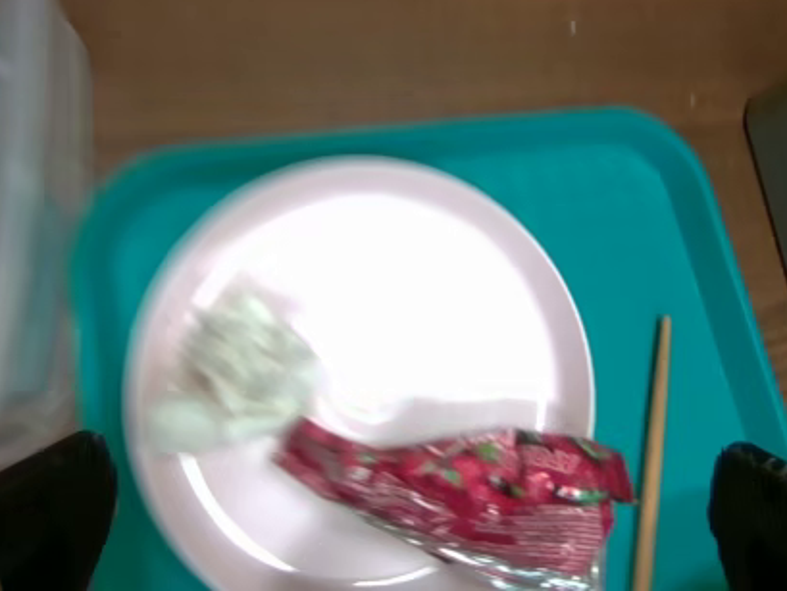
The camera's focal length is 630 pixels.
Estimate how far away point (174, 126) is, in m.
0.284
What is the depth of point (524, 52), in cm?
34.2
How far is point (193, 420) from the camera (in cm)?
23.8
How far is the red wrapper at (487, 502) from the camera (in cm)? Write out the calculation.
Actual span: about 10.8 cm
Edges: (320, 495), (610, 508)
Apparent span = sqrt((610 - 320)^2 + (508 - 495)^2) = 290 px
Distance from the camera = focal length * actual span / apparent span = 630 * 10.8 / 290 = 23.5 cm
